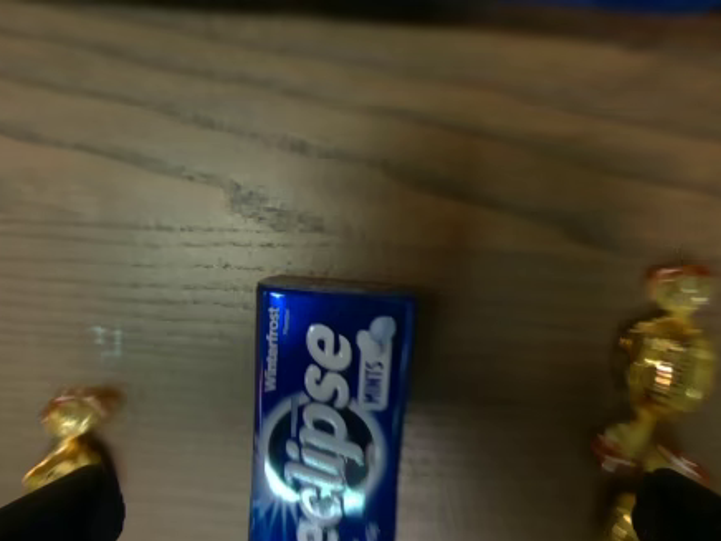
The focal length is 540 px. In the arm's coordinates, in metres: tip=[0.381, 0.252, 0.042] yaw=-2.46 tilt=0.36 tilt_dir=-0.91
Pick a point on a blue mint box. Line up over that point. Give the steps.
Blue mint box: pixel (334, 328)
Spot straight below the gripper: (390, 410)
Error right in the picture ≈ -0.013 m
Error up in the picture ≈ 0.020 m
Picture right, in the arm's axes = (cos(yaw), sin(yaw)) = (cos(-2.46), sin(-2.46)) = (-0.777, -0.630)
Picture up, in the arm's axes = (-sin(yaw), cos(yaw)) = (0.630, -0.777)
Move = error right × picture right + error up × picture up = -0.013 × (-0.777, -0.630) + 0.020 × (0.630, -0.777) = (0.023, -0.007) m
Goal = tip + move = (0.381, 0.252) + (0.023, -0.007) = (0.404, 0.245) m
Distance to move = √(0.023² + (-0.007)²) = 0.024 m
Lined up before moving (within 0.02 m)? 0.024 ≥ 0.02, so no
